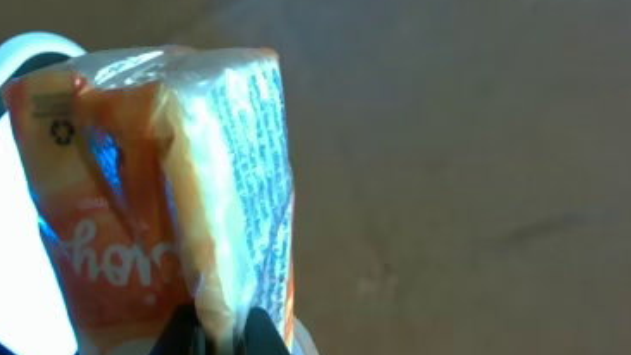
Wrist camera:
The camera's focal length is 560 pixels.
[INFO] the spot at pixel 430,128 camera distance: 22.2 centimetres.
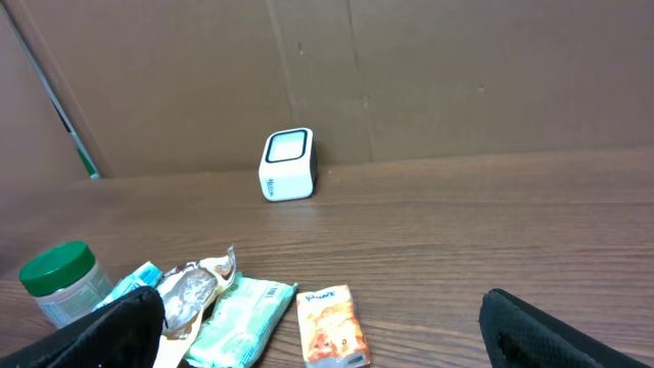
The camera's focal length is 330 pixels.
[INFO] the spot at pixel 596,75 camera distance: 46.9 centimetres.
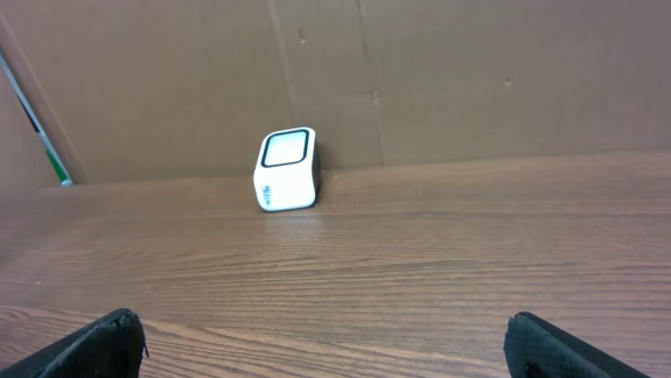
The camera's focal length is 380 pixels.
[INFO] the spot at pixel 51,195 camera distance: 87.4 centimetres.
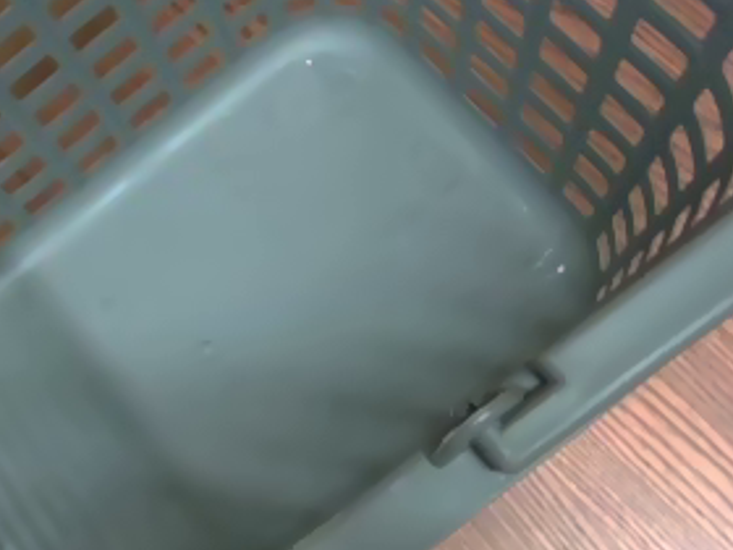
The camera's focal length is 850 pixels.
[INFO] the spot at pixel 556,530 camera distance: 41.7 centimetres.
